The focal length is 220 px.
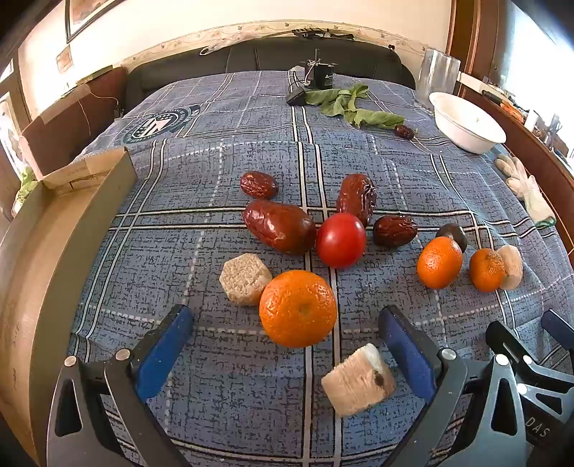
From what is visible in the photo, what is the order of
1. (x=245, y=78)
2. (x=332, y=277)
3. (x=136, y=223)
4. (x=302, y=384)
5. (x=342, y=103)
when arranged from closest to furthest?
(x=302, y=384)
(x=332, y=277)
(x=136, y=223)
(x=342, y=103)
(x=245, y=78)

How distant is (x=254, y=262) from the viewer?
0.368ft

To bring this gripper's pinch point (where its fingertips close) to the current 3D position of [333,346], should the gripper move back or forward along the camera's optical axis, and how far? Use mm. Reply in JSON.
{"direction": "back", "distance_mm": 29}

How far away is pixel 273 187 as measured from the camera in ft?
0.515

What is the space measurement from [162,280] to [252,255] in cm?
6.3

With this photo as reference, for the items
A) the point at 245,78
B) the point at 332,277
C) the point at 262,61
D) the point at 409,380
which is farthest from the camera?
the point at 262,61

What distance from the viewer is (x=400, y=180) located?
167mm

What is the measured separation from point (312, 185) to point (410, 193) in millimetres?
85

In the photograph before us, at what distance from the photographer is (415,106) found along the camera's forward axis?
0.322 metres

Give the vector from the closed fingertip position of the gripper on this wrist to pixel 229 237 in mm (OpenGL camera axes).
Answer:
(-37, 38, -11)

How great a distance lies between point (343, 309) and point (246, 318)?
2.05 inches

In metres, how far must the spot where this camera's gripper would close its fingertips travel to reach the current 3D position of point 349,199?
0.074

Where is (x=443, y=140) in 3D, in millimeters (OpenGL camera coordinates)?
(228, 147, -235)

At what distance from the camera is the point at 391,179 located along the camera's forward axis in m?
0.169

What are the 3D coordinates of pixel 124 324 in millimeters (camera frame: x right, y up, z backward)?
(-100, -51, -102)

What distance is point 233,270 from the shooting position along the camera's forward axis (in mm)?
110

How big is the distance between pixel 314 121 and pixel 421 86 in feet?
1.009

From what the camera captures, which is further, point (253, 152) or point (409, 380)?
point (253, 152)

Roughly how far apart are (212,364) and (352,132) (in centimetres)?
24.5

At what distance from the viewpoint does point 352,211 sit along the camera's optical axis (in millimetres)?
132

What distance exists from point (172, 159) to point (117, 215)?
0.077 m

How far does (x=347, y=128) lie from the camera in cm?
23.3

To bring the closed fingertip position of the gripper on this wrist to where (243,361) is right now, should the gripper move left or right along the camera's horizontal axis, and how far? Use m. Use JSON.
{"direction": "left", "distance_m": 0.021}

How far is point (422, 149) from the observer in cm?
21.7

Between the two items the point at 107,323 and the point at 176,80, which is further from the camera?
the point at 176,80

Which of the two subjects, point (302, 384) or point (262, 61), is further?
point (262, 61)

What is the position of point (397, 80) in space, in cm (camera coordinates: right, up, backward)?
(61.4, 89.1, -85.7)
